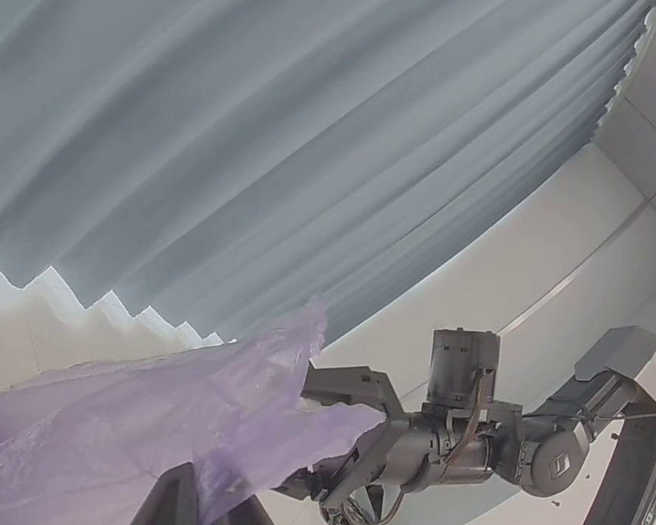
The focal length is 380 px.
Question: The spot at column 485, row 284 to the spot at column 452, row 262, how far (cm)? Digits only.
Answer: 26.2

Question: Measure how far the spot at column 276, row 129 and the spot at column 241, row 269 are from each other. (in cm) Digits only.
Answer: 50.4

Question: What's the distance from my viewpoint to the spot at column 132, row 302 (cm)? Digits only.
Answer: 90.5

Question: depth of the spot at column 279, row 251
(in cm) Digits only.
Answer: 116.7

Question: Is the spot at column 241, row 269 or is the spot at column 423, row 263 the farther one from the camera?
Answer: spot at column 423, row 263

